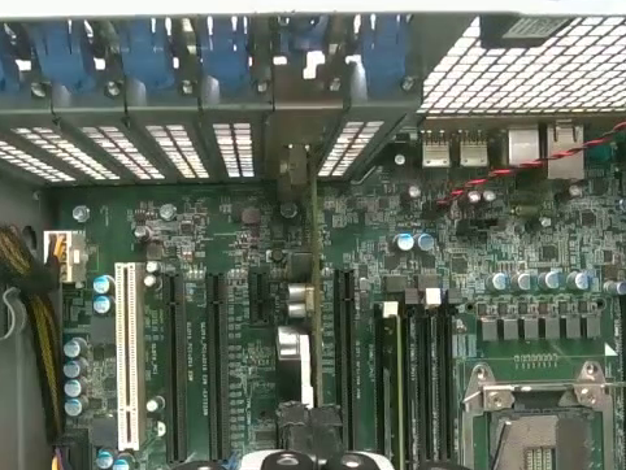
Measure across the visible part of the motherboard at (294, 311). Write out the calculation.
Real span ~ 27.7 cm
Edge pixels: (61, 301), (621, 327)
Span in the image = sqrt((621 - 61)**2 + (327 - 301)**2) = 561 px
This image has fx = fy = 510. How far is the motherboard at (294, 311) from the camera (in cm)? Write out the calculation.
Distance from the camera = focal length * real span / span in the image = 510 * 27.7 / 561 = 25.2 cm
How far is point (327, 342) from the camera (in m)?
0.247
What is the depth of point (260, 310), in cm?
24.7
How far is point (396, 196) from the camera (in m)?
0.252
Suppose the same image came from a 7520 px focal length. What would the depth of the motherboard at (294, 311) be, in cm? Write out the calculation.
Distance from the camera = focal length * real span / span in the image = 7520 * 27.7 / 561 = 371.3 cm
